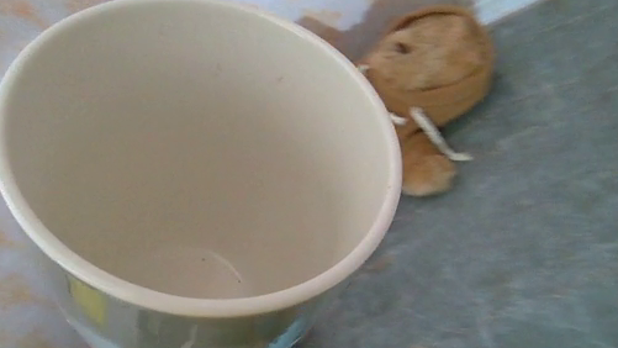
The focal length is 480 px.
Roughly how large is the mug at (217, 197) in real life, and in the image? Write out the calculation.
True span ≈ 8.4 cm
Edges: (115, 1), (292, 342)
Span in the image = √((292 - 115)² + (342 - 1)²) = 384 px
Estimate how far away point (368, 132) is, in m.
0.106
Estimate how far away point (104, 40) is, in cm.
10.9
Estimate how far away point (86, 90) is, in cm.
11.4
